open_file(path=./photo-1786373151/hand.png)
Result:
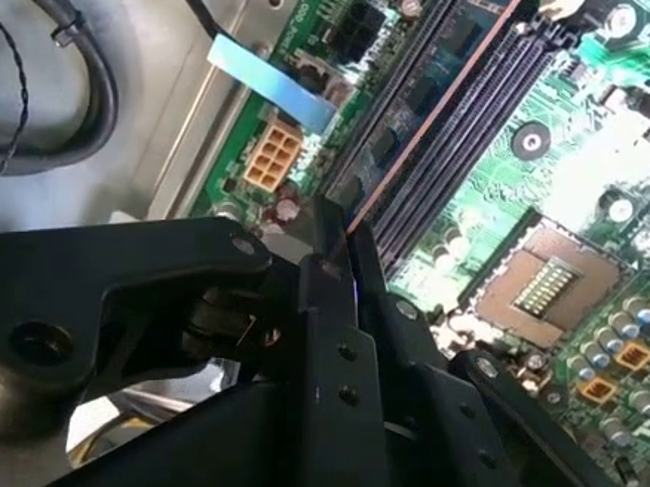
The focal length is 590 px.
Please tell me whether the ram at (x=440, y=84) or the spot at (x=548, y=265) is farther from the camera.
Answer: spot at (x=548, y=265)
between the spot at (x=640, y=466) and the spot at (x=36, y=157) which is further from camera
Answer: spot at (x=640, y=466)
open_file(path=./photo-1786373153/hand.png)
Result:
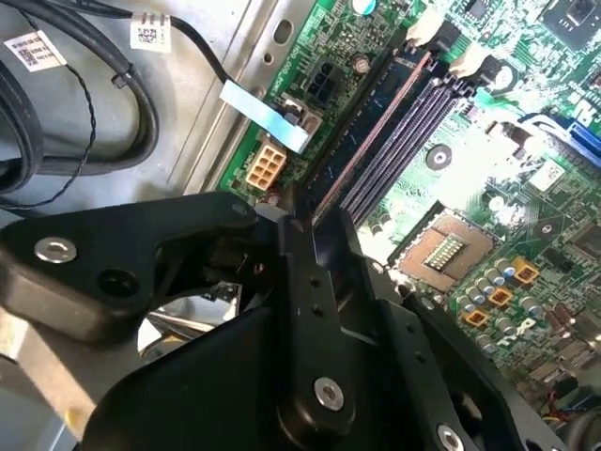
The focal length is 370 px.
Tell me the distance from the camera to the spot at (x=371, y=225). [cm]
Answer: 18.4
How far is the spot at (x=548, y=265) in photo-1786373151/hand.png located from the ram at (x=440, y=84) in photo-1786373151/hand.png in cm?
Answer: 7.5
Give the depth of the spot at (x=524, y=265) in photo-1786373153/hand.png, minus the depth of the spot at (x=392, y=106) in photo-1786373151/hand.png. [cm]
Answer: 2.5
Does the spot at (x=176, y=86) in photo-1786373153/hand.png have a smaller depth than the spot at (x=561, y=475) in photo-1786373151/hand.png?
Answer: No.
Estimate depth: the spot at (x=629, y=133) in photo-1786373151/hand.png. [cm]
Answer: 17.9
